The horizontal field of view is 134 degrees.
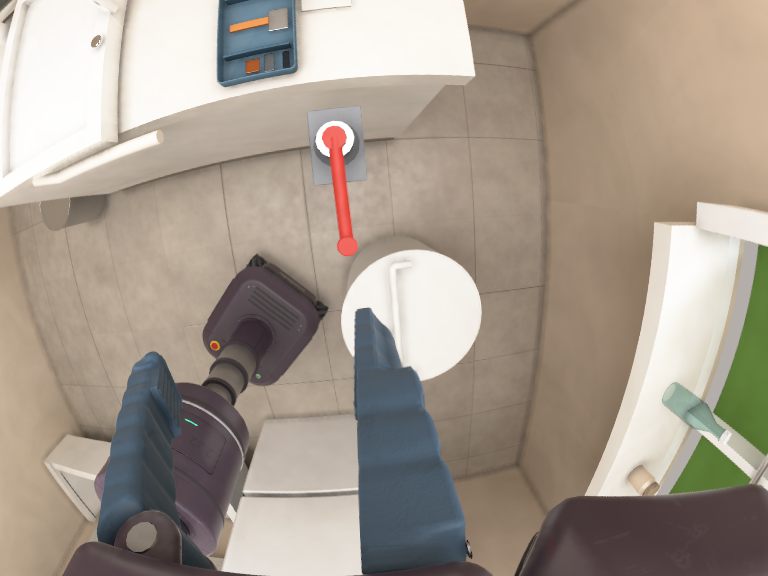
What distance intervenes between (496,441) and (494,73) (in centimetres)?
214.0

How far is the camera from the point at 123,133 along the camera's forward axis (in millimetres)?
453

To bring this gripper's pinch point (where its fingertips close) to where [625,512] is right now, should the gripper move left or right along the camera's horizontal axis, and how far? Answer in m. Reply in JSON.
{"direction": "right", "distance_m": 0.067}

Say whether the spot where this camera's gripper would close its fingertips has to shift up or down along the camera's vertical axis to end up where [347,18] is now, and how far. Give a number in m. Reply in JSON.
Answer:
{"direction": "up", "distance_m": 0.503}

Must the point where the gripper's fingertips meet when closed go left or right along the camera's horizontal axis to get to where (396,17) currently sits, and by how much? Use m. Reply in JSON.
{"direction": "right", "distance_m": 0.037}

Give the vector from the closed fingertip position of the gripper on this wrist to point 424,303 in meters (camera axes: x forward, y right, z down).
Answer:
(0.886, 0.149, 0.022)

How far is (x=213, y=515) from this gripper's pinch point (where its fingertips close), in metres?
0.589

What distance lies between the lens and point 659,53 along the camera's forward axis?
1.835 ft

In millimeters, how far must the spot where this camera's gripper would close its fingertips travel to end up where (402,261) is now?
832

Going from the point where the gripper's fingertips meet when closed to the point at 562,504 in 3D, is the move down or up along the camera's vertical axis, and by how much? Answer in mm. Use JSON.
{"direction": "down", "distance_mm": 23}

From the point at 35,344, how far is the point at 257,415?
1.797 metres

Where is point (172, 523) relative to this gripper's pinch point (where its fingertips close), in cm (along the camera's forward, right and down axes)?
(-13.2, -4.2, 3.4)

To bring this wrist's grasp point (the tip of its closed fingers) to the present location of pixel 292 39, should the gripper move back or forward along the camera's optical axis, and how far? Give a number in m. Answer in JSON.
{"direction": "forward", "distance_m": 0.246}

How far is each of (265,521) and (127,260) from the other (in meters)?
1.432

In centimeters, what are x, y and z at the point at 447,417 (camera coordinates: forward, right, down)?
(179.2, 37.2, 75.9)

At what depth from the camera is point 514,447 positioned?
1.944 metres

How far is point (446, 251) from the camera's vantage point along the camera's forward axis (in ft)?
4.940

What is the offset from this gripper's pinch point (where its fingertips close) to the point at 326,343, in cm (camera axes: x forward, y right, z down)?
(139.2, -26.9, 24.5)

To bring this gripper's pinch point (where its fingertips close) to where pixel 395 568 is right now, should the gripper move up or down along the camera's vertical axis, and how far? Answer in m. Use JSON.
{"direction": "down", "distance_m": 0.023}

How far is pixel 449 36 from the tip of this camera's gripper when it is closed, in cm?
56.8
